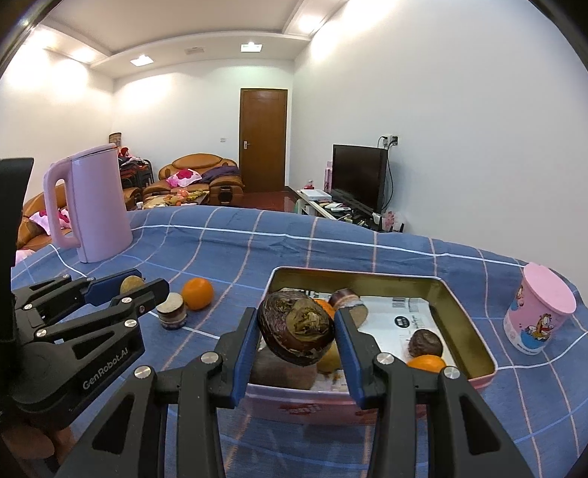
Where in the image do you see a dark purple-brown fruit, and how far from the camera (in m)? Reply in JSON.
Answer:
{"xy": [295, 326], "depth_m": 0.100}

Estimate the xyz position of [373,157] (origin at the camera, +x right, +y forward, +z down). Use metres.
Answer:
(0.541, 1.461, -0.569)

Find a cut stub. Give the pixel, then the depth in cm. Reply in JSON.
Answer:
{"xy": [171, 310], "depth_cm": 19.9}

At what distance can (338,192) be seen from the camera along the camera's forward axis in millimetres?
2020

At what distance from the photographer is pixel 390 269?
284 mm

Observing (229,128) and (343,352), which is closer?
(343,352)

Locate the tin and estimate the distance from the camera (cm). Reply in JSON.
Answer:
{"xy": [469, 326], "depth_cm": 15.9}

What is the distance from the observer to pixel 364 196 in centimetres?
163.4

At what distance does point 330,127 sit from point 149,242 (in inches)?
98.75

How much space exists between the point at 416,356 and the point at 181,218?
1.365ft

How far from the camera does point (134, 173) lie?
303.0 cm

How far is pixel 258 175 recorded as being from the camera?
13.919ft

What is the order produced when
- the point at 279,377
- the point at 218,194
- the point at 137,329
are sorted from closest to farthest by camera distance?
the point at 137,329, the point at 279,377, the point at 218,194

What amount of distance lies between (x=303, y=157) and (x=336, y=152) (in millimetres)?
1544

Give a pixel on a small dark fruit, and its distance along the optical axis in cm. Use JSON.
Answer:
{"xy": [425, 342], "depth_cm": 17.0}

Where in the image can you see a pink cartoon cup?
(538, 308)

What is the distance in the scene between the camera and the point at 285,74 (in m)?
3.633

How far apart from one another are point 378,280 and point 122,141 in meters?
4.870

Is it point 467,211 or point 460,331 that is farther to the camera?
point 467,211

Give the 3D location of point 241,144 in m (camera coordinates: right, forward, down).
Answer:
(-0.956, 3.953, -1.753)

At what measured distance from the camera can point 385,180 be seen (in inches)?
61.06

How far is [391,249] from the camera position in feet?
0.968
